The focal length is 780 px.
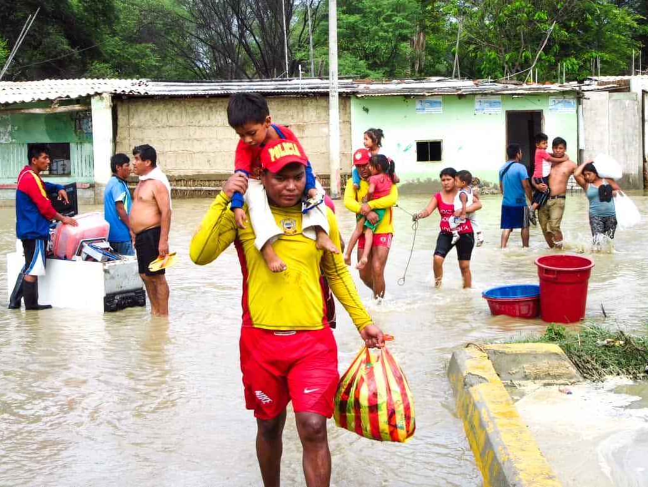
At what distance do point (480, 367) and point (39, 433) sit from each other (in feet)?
9.17

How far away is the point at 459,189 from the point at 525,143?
2091 centimetres

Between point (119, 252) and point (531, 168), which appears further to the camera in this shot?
point (531, 168)

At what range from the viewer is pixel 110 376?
6.09 meters

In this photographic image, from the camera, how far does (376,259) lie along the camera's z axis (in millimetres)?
7936

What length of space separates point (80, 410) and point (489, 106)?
65.8ft

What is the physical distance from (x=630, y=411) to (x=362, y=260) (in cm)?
362

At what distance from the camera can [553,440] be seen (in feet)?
13.6

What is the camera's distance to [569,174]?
38.1 feet

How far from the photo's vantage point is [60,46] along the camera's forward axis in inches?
1252

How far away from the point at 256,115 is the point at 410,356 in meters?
3.46

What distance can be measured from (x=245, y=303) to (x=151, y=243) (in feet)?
14.2

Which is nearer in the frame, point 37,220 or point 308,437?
point 308,437

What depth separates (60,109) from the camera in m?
21.8

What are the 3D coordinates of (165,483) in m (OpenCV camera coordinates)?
(-0.82, 1.24, 4.07)

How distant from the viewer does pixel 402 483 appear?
4020 mm

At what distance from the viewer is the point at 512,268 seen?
10519mm

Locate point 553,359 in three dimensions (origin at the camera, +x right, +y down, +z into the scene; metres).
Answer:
(1.56, 0.78, 5.25)

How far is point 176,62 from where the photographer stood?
39.8 metres

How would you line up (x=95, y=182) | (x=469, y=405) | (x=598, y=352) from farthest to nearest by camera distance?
(x=95, y=182) → (x=598, y=352) → (x=469, y=405)

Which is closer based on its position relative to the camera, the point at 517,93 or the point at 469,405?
the point at 469,405

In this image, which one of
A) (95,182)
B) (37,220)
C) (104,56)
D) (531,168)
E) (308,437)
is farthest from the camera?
(104,56)

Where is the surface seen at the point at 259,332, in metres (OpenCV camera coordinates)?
(-0.28, 0.39, 3.41)
